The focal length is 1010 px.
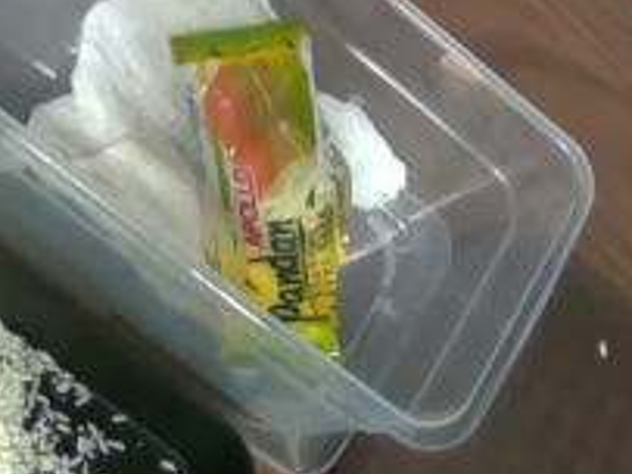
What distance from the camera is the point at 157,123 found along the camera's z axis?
1.333 feet

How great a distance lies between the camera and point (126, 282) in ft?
1.192

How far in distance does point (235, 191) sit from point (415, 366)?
0.318ft

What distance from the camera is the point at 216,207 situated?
15.87 inches

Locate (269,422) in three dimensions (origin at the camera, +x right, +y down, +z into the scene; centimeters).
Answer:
(-2.0, 7.5, 40.9)

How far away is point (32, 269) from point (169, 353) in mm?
64

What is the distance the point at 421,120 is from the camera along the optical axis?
413 mm

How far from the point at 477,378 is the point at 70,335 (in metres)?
0.152

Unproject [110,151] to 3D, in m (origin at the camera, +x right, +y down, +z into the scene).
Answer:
(-0.082, -0.034, 0.397)

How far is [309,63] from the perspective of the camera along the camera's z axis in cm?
39.1

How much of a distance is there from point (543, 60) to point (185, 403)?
268 mm

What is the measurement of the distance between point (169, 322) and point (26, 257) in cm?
6.4

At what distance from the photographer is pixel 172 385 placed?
1.285ft

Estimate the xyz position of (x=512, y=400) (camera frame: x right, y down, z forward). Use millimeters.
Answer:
(85, 74, 473)

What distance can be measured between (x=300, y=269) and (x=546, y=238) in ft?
0.293

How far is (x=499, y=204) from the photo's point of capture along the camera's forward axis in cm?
41.5

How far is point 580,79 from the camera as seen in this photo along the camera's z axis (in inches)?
21.68

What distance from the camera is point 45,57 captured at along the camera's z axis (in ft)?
1.371
